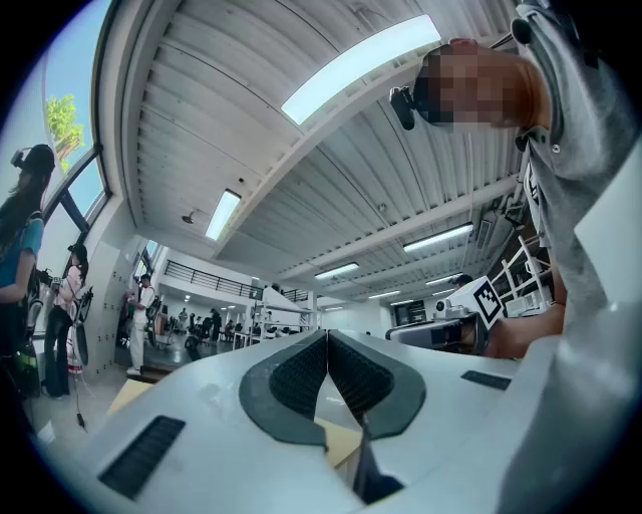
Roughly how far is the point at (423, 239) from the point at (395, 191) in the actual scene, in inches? about 40.5 in
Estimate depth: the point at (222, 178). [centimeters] about 158.2 cm
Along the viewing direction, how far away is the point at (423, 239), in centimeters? about 228.4 cm
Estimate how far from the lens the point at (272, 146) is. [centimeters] about 131.7 cm
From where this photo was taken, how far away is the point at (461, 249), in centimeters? about 301.7 cm
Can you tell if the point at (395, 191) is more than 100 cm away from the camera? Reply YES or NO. YES
